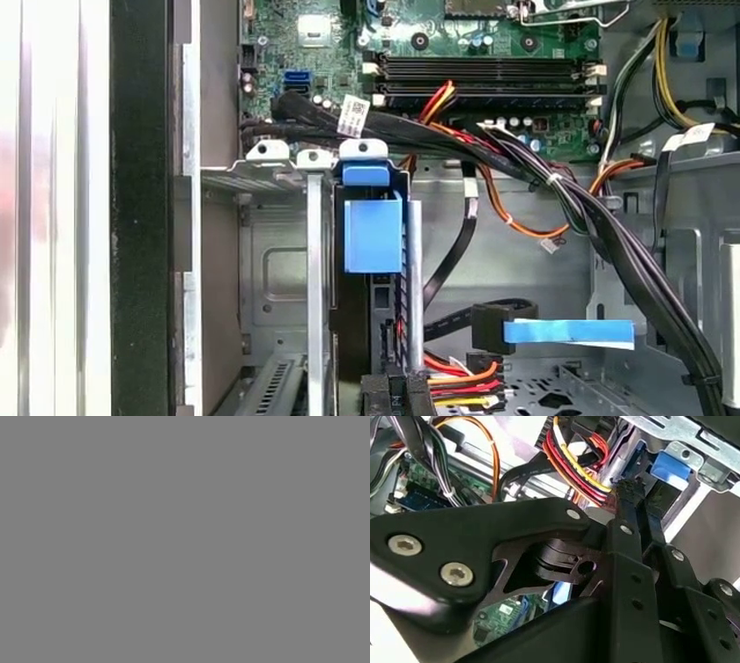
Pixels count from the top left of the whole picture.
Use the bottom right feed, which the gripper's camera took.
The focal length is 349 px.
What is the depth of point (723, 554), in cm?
22.5
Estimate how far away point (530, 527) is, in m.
0.10
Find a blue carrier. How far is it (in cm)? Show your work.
Location: (672, 470)
Endpoints: (654, 461), (688, 480)
Span in the image = sqrt((688 - 654)**2 + (480 - 461)**2) = 39 px
True span ~ 1.7 cm
Depth = focal length * true span / span in the image = 349 * 1.7 / 39 = 15.2 cm
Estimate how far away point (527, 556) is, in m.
0.11
